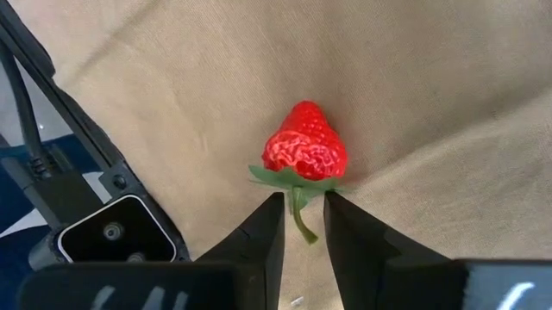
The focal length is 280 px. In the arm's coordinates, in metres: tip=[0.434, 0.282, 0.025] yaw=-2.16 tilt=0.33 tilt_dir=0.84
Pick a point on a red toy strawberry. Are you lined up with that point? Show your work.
Red toy strawberry: pixel (304, 147)
Spot straight below the gripper: (312, 195)
Gap right in the picture: about -0.002 m
Gap up in the picture: about 0.021 m
Picture right, in the arm's axes = (cos(yaw), sin(yaw)) = (cos(-2.16), sin(-2.16)) = (-0.556, -0.831)
Picture up, in the arm's axes = (-sin(yaw), cos(yaw)) = (0.831, -0.556)
Move = gap right * picture right + gap up * picture up = -0.002 * (-0.556, -0.831) + 0.021 * (0.831, -0.556) = (0.019, -0.010) m
Target = tip + move = (0.434, 0.282) + (0.019, -0.010) = (0.453, 0.272) m
Distance to move = sqrt(0.019^2 + (-0.010)^2) = 0.021 m
Lined up (within 0.02 m)? 0.021 >= 0.02, so no
